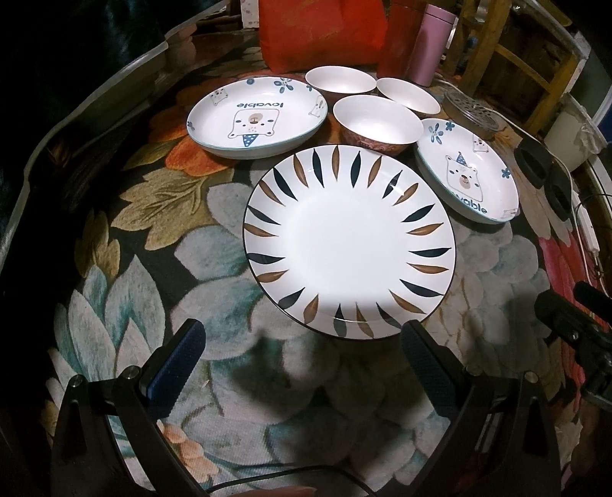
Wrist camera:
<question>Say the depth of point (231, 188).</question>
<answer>About 10 inches.</answer>
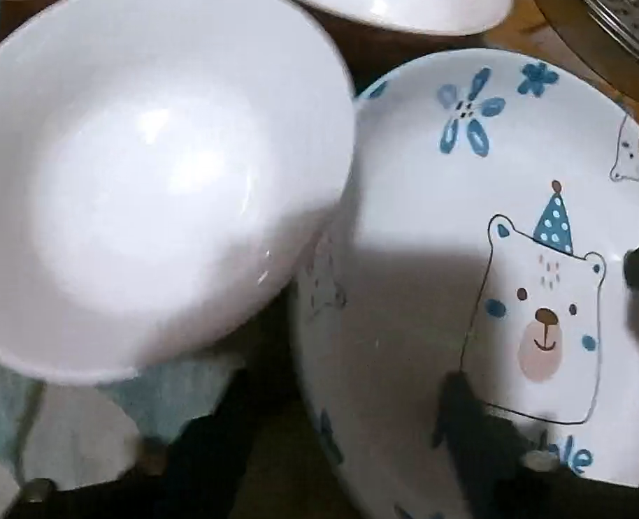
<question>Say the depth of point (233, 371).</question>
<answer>About 5 inches.</answer>
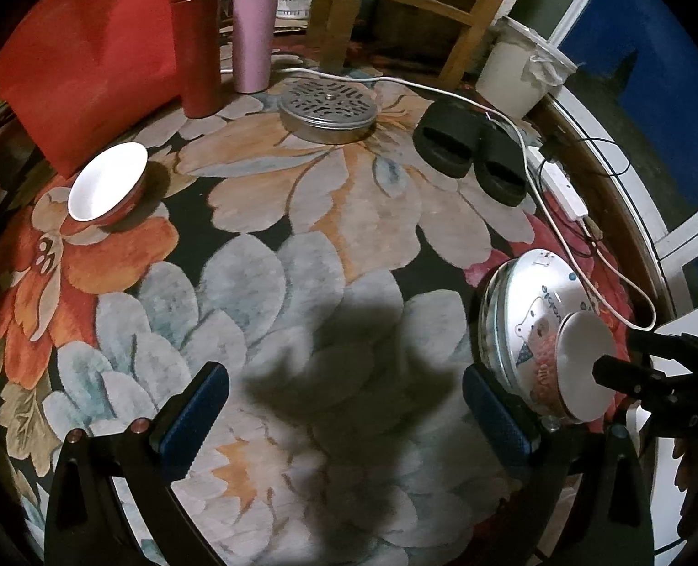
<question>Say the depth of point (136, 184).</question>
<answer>About 8 inches.</answer>
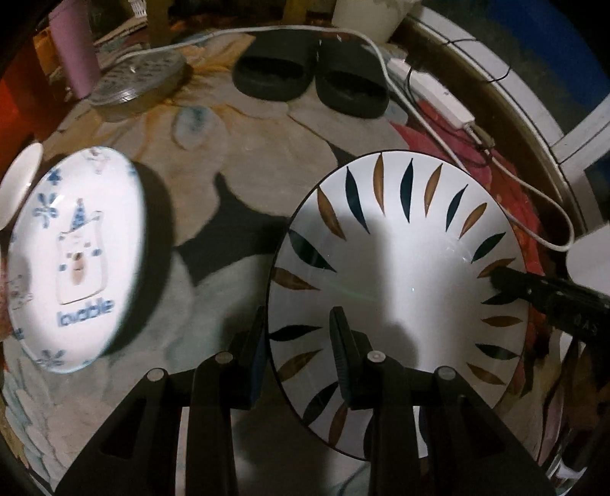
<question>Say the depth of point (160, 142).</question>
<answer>About 7 inches.</answer>
